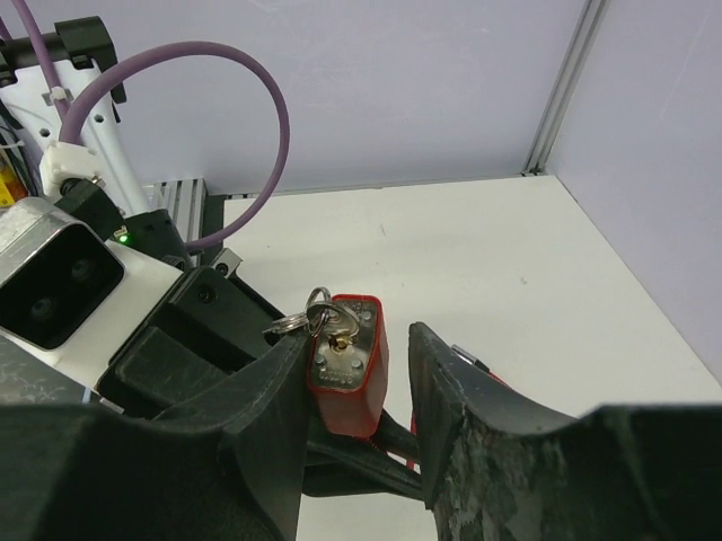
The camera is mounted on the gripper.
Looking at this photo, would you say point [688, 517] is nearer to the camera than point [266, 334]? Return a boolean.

True

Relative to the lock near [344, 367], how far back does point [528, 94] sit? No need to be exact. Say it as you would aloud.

Seven hundred fifty-four millimetres

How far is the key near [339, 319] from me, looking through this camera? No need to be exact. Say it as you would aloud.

One hundred thirty millimetres

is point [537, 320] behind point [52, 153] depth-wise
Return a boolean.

True

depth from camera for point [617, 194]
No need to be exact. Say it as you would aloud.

Seven hundred seventy-nine millimetres

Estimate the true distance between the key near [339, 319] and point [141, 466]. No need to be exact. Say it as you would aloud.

Ninety-one millimetres

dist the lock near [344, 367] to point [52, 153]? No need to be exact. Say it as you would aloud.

One hundred forty-six millimetres

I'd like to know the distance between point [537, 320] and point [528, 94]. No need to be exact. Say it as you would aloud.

Four hundred seventy-six millimetres

